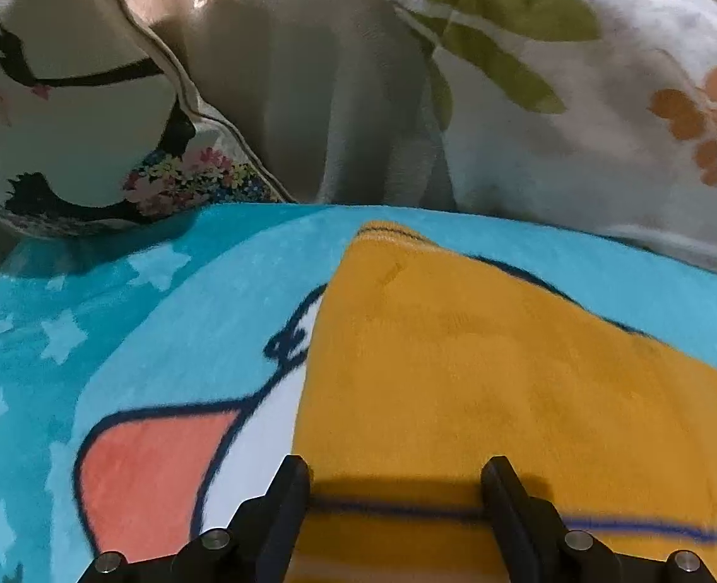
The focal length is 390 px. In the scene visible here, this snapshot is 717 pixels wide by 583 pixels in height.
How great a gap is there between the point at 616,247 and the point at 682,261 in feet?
0.19

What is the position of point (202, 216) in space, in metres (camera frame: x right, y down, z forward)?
(-0.127, -0.064, 0.298)

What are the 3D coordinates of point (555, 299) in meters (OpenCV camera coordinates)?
(0.090, 0.001, 0.163)

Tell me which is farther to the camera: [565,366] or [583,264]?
[583,264]

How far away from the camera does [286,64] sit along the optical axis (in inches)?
9.65

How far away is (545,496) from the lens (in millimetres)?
95

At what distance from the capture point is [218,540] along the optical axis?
2.67 inches

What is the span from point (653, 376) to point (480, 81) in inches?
6.78

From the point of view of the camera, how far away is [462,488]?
0.328 ft

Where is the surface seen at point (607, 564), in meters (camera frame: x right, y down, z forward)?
(0.049, 0.052, 0.051)

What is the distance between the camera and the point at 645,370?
12.7 centimetres

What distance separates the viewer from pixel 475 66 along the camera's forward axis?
0.18 meters

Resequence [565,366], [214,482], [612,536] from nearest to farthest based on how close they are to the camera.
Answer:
[612,536] → [565,366] → [214,482]

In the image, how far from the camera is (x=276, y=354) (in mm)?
206

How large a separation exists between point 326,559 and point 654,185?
0.833 ft

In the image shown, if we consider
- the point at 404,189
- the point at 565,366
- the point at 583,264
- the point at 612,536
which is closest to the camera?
the point at 612,536

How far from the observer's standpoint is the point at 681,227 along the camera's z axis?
190 mm

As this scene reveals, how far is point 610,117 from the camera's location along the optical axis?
164mm

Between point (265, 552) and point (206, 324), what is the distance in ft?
0.60

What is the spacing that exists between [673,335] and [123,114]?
0.37 metres

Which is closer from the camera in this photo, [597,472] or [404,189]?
[597,472]

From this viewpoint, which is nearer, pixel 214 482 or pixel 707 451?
pixel 707 451

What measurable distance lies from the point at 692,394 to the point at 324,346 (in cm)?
16.0
